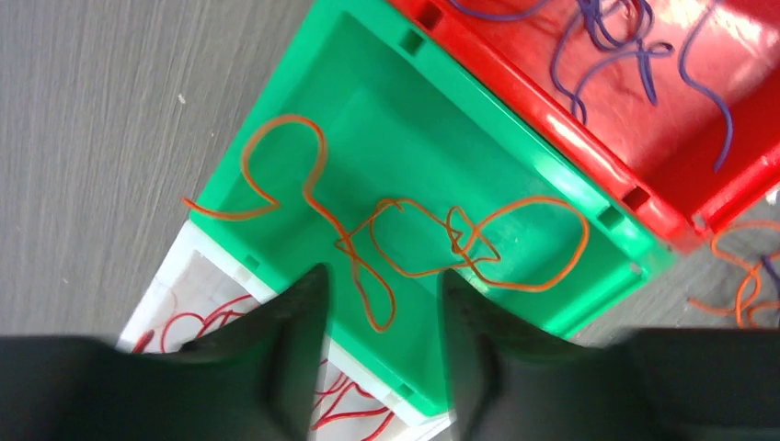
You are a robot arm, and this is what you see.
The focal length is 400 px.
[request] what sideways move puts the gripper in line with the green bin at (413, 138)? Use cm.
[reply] Right: 1.5 cm.
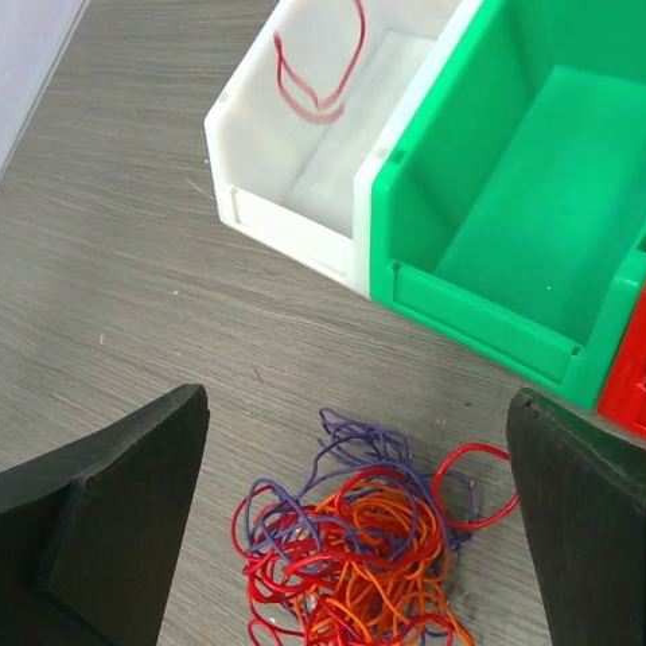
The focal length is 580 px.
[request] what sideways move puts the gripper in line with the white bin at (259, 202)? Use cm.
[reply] Left: 5.6 cm.
